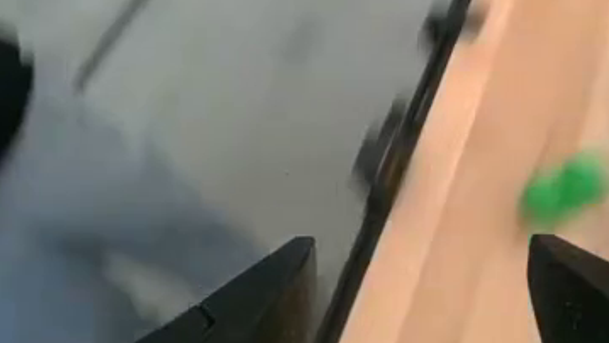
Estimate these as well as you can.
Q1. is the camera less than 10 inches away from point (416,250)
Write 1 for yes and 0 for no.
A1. 0

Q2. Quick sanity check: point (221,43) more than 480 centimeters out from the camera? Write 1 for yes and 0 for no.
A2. 0

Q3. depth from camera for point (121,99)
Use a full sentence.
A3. Measured from the camera, point (121,99) is 201.1 centimeters away.

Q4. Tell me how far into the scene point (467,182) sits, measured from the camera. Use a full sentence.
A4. Along the camera's viewing axis, point (467,182) is 46.3 centimeters out.

